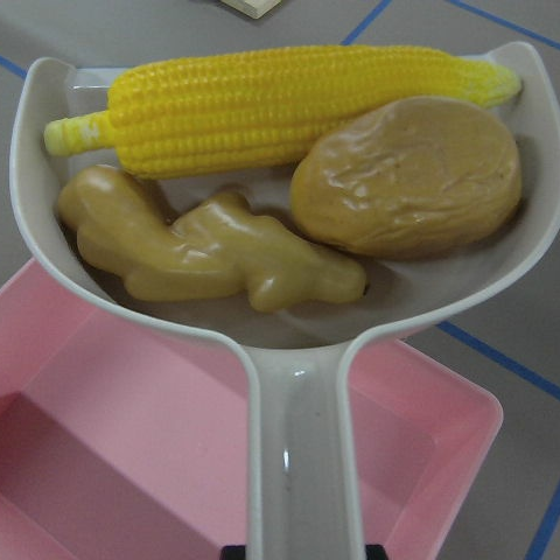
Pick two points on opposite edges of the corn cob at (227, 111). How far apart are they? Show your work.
True span ≈ 18.7 cm
Endpoints: (45, 133), (518, 78)
Apparent span = √((518 − 45)² + (133 − 78)²) = 476 px
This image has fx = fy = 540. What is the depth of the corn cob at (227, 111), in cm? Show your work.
Depth = focal length × true span ÷ apparent span = 540 × 18.7 ÷ 476 = 21.2 cm
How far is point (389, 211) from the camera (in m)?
0.19
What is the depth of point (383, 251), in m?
0.20
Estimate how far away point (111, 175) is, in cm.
20.6
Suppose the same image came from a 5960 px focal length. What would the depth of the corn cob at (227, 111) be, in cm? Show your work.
Depth = focal length × true span ÷ apparent span = 5960 × 18.7 ÷ 476 = 234.1 cm
